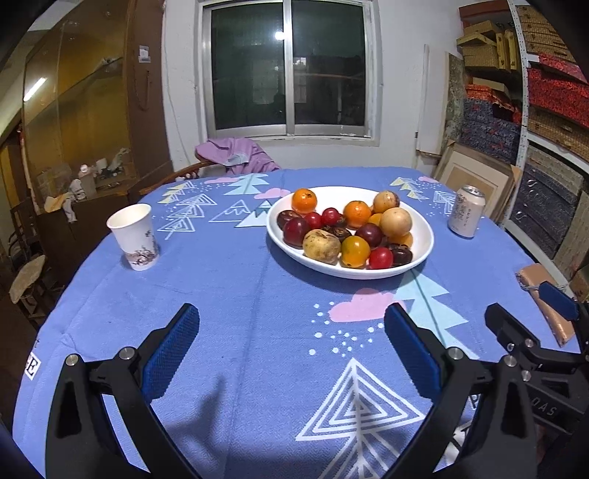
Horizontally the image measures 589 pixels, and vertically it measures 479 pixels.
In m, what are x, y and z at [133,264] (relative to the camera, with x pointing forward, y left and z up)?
(0.282, 0.239, -0.033)

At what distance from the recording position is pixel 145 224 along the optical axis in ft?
0.877

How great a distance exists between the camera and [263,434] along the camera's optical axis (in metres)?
0.127

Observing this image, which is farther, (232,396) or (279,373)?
(279,373)

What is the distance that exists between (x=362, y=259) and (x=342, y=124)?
140.9 centimetres

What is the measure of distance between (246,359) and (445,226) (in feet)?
1.402

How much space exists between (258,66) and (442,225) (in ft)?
4.711

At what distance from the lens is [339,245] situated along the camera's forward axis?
269 mm

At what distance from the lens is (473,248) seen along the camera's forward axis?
1.032 feet

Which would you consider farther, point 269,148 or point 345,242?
point 269,148

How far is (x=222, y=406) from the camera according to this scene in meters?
0.146

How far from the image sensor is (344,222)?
0.339 m

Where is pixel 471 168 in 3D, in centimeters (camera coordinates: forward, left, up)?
(100.4, -109.9, 45.5)

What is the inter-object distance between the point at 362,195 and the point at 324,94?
1.215m

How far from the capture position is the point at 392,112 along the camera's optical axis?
3.935 ft

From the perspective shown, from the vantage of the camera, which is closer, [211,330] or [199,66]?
[211,330]

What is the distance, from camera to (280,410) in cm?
14.6
